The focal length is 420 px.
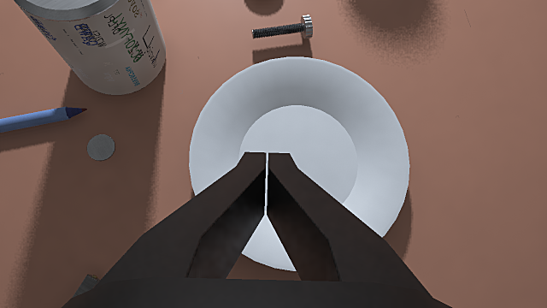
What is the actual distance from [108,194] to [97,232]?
0.092ft

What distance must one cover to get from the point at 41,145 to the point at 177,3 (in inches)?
6.29

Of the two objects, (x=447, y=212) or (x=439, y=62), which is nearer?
(x=447, y=212)

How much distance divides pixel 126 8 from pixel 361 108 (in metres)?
0.185

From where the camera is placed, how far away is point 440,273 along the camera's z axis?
31.4 centimetres

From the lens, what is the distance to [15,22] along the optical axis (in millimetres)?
346

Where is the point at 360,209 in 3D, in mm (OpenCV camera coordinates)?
(65, 41, 313)

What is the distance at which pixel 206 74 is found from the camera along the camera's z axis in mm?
345

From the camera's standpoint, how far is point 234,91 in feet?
1.070

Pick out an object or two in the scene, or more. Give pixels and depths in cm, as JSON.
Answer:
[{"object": "battery", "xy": [86, 284], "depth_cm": 28.5}, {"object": "plate", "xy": [316, 135], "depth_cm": 33.2}, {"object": "can", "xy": [102, 40], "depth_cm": 25.8}, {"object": "bolt", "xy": [287, 29], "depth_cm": 34.7}, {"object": "coin", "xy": [101, 147], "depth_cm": 32.0}]

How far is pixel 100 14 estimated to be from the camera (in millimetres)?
237

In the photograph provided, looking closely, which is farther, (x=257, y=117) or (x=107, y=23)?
(x=257, y=117)

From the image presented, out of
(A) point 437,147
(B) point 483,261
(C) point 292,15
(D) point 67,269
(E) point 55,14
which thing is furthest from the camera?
(C) point 292,15

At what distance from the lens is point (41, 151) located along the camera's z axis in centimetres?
31.8

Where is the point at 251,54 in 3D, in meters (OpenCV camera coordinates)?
(-0.018, -0.084, 0.353)

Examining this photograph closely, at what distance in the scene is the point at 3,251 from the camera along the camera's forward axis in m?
0.297

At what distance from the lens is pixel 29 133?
0.322 meters

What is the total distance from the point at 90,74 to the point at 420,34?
0.274m
